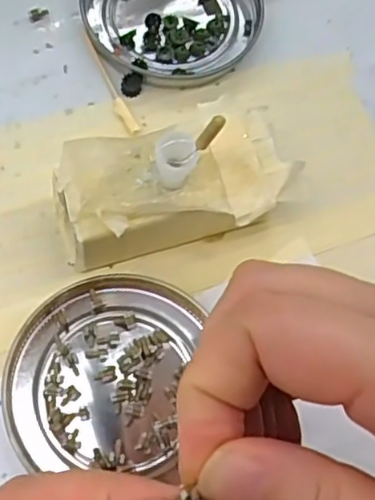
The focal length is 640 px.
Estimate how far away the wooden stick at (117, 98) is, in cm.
27.3
